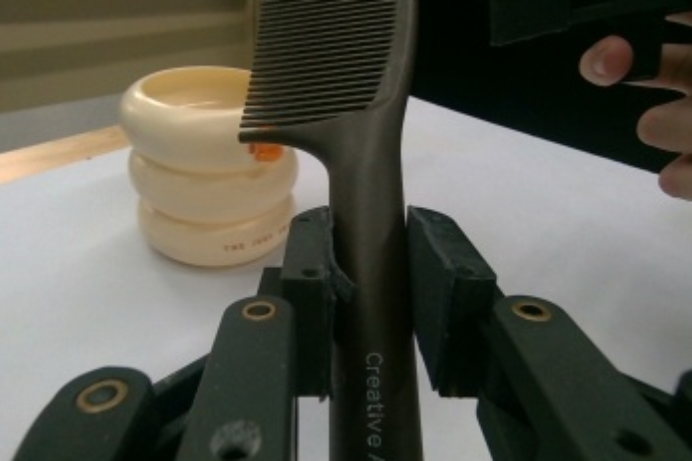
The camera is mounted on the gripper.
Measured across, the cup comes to 9.6 cm.
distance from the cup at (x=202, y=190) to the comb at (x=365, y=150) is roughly 15.6 cm
